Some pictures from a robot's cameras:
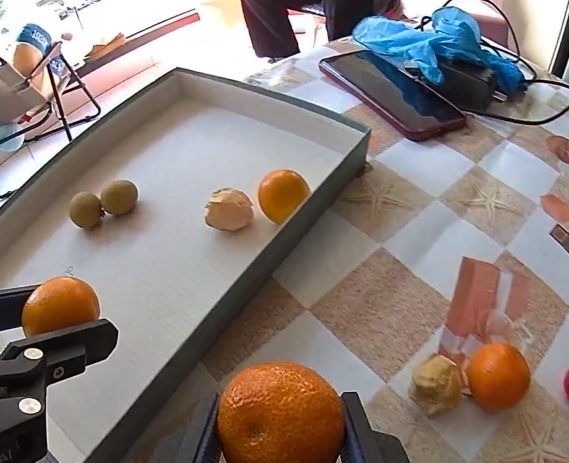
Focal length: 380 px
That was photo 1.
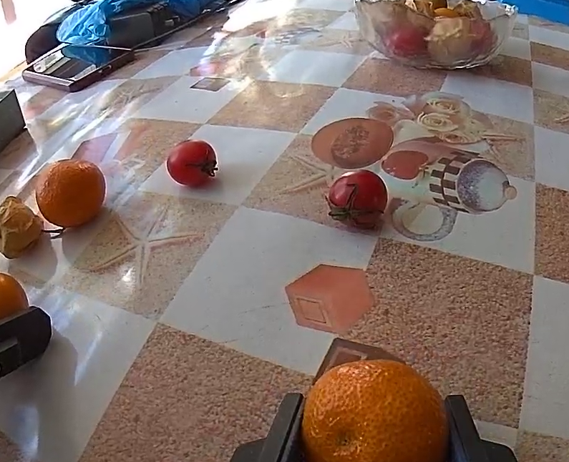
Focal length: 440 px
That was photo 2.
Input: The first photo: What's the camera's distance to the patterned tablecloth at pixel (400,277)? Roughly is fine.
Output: 9 in
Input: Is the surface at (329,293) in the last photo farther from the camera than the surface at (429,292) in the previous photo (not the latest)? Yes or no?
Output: no
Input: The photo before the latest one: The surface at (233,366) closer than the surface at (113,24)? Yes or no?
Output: yes
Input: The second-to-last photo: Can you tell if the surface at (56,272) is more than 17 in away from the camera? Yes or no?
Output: no
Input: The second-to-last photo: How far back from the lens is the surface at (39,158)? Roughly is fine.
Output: 54 in
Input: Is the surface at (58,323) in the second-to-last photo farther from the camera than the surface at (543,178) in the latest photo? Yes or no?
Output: no
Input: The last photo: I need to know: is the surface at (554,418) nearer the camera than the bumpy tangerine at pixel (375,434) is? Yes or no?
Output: no
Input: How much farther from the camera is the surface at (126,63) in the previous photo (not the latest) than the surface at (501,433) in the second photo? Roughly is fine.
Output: 61 in
